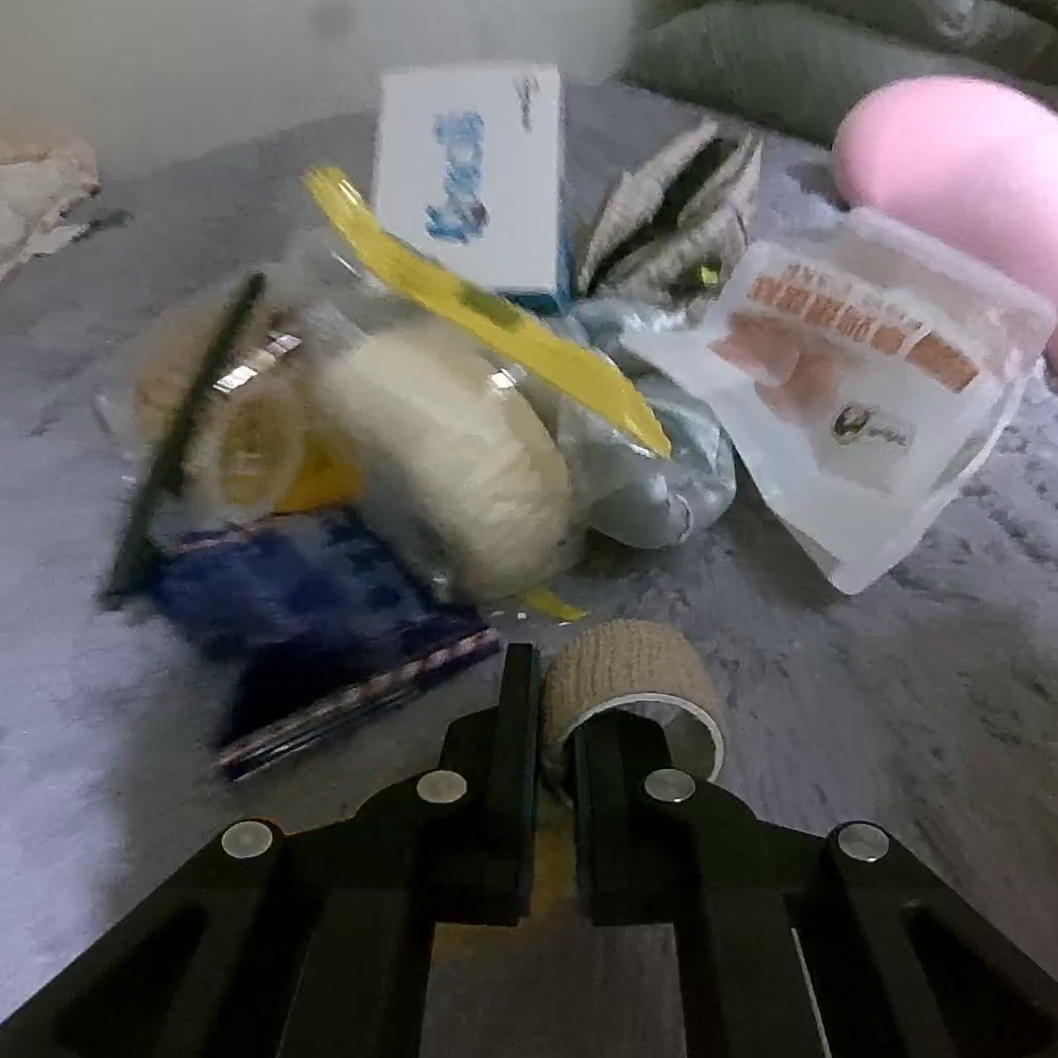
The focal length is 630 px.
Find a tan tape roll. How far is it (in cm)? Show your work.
Position in the image: (639, 668)
Endpoints: (544, 697), (719, 701)
Span in pixels = sqrt((719 - 544)^2 + (701 - 697)^2) = 175 px
True span ≈ 3.1 cm
Depth = focal length * true span / span in pixels = 630 * 3.1 / 175 = 11.2 cm
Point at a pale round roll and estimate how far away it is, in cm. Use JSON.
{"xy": [493, 448], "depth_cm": 12.5}
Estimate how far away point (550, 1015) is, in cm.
9.2
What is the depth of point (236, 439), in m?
0.166
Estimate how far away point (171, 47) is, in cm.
63.6
